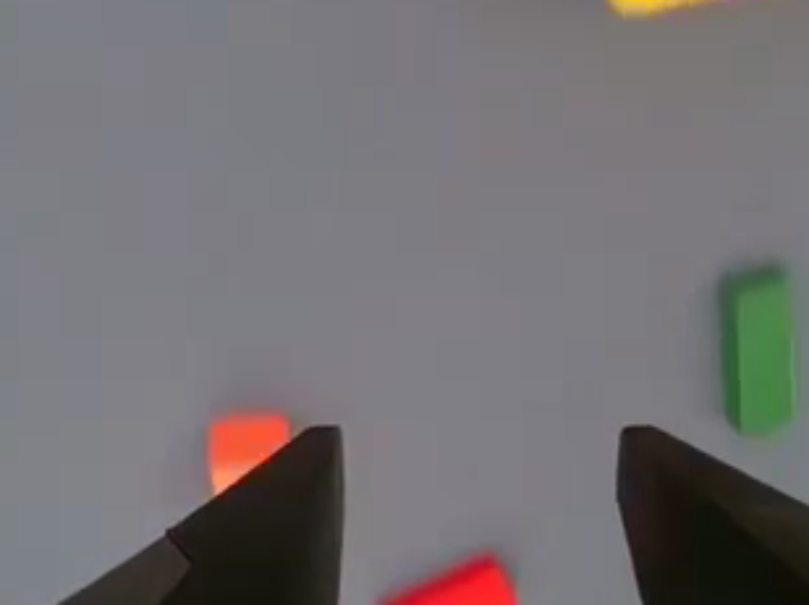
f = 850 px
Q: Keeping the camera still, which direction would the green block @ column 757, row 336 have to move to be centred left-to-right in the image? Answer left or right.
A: Left.
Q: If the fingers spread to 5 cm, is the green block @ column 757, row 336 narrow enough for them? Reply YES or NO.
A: YES.
